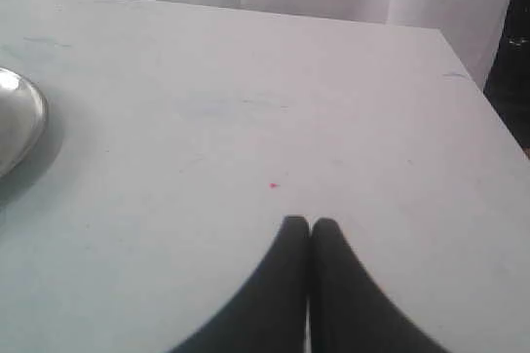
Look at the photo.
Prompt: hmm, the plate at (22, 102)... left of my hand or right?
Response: left

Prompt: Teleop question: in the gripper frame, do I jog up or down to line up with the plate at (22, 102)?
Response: down

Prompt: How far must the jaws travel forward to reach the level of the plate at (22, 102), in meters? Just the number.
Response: 0.321

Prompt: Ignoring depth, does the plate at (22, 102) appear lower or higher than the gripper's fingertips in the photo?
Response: higher

